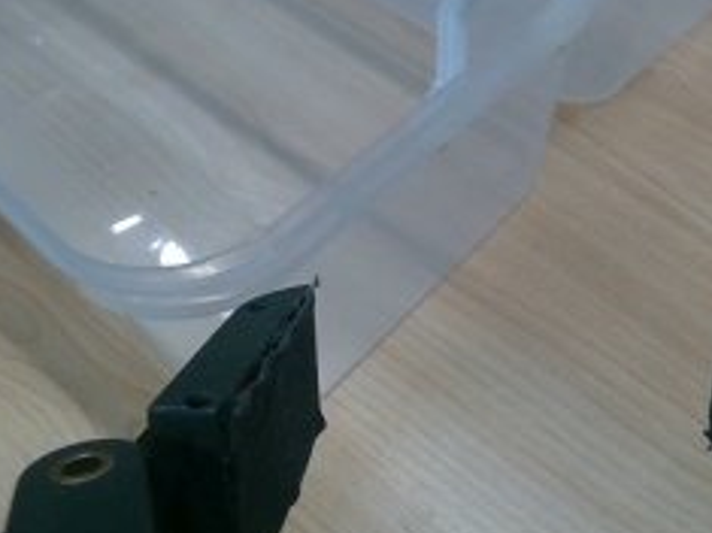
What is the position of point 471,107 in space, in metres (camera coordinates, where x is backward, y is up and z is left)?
(-0.178, 0.043, -0.032)

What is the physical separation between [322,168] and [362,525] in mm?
152

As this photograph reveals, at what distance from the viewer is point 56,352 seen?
0.254 metres

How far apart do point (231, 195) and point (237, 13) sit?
121mm

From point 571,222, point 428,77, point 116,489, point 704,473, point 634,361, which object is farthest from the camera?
point 428,77

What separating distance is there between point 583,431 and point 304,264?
124 millimetres

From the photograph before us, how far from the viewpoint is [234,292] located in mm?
150

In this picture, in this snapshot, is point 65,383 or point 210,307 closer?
point 210,307

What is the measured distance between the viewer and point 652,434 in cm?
21.6

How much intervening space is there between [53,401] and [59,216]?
0.267 ft

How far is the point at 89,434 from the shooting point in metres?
0.235

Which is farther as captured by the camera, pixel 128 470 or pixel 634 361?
pixel 634 361

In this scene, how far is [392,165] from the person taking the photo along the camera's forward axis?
16.6 cm

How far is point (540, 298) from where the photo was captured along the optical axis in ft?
0.820

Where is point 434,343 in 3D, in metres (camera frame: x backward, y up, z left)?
(-0.243, -0.029, -0.030)

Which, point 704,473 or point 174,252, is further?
point 174,252

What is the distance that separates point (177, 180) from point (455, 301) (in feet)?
0.428

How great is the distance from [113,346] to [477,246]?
0.463 feet

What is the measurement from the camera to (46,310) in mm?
264

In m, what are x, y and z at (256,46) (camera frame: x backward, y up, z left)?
(-0.340, 0.108, 0.047)

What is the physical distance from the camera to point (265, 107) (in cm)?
31.6

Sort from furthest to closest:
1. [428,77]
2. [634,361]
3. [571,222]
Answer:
[428,77], [571,222], [634,361]

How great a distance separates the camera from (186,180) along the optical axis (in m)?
0.294
